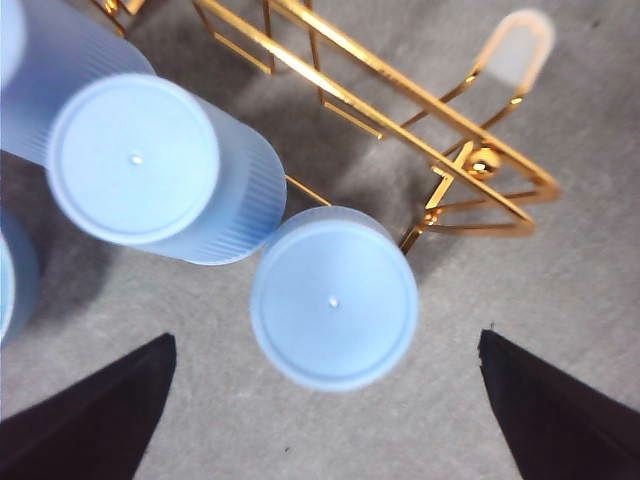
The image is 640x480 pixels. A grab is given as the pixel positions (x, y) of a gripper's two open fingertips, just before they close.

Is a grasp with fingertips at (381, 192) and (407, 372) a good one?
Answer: Yes

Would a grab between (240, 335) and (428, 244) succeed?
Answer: Yes

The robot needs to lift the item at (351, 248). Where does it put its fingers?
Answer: [[235, 292], [434, 293]]

